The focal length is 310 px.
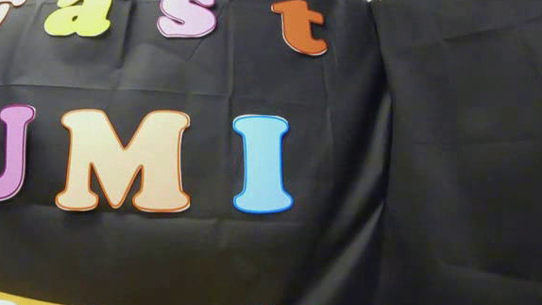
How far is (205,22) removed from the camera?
0.950m

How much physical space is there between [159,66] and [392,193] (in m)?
0.881

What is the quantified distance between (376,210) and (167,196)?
68.2 centimetres

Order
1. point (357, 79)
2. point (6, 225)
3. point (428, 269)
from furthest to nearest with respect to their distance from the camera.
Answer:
point (357, 79)
point (428, 269)
point (6, 225)

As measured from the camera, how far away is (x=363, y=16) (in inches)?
47.44

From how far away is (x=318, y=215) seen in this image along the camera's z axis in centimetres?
88.3

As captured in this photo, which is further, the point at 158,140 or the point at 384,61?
the point at 384,61

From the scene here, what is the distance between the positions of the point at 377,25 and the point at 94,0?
114.4 cm

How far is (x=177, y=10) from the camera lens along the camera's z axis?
924 mm

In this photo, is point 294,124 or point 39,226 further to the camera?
point 294,124

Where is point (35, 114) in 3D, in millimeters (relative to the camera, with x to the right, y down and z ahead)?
(-657, -147, 671)

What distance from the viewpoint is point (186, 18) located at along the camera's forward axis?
927 millimetres

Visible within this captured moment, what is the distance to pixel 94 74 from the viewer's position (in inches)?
30.10

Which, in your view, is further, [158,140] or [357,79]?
[357,79]

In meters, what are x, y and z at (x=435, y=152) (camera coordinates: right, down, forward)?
(0.537, -0.016, 0.872)

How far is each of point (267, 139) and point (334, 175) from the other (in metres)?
0.245

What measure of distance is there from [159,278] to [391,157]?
0.878 meters

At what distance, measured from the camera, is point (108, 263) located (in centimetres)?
67.6

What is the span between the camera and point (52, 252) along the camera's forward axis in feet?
2.054

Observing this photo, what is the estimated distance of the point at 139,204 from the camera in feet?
2.381

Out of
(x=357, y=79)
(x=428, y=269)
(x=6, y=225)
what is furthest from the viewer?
(x=357, y=79)

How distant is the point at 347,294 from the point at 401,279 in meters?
0.191

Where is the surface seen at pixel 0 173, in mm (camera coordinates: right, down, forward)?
(-749, 47, 600)
